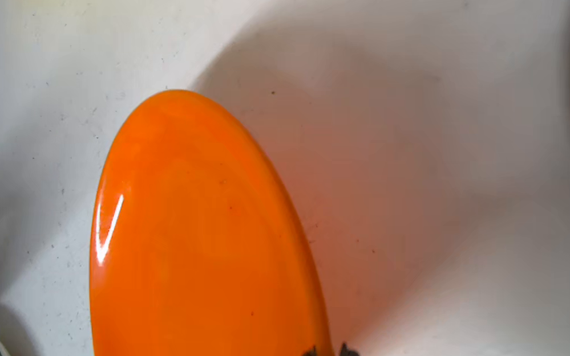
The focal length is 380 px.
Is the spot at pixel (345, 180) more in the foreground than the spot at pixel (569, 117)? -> no
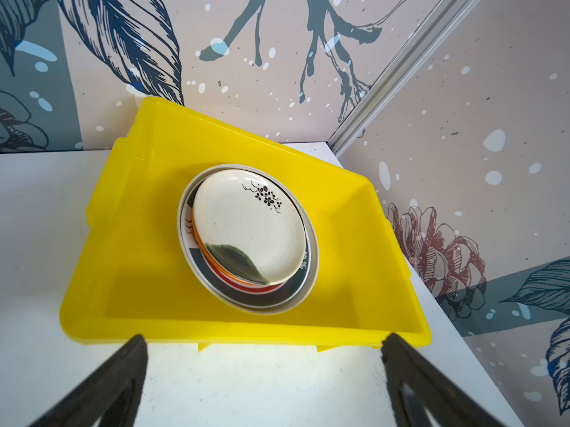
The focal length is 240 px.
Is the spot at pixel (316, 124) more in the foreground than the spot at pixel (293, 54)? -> no
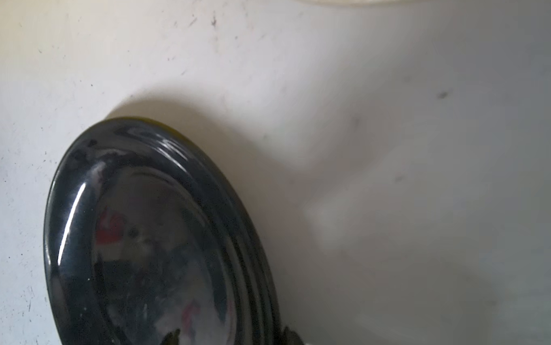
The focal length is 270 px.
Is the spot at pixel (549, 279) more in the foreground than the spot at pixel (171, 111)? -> yes
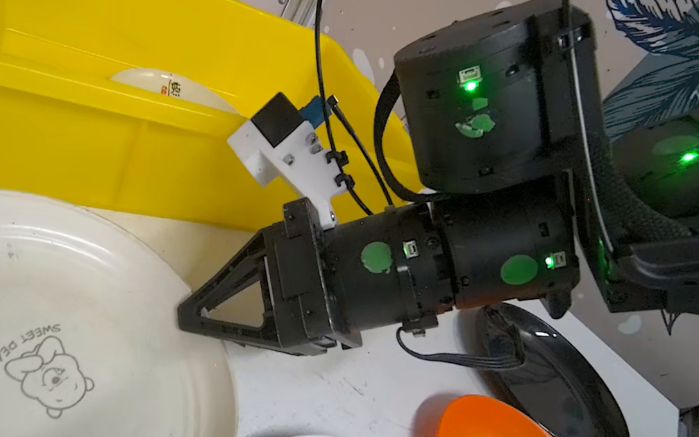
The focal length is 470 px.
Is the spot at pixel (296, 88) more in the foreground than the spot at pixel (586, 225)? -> no
